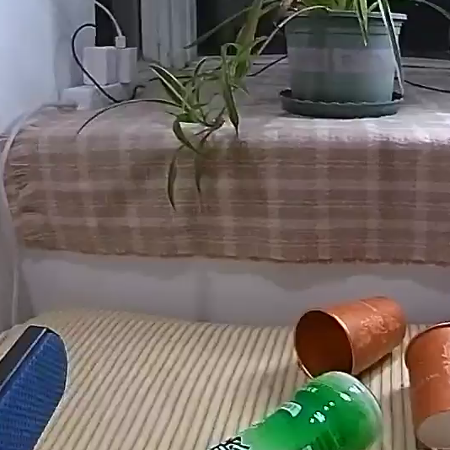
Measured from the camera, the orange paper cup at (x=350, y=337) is 15.4 inches away.
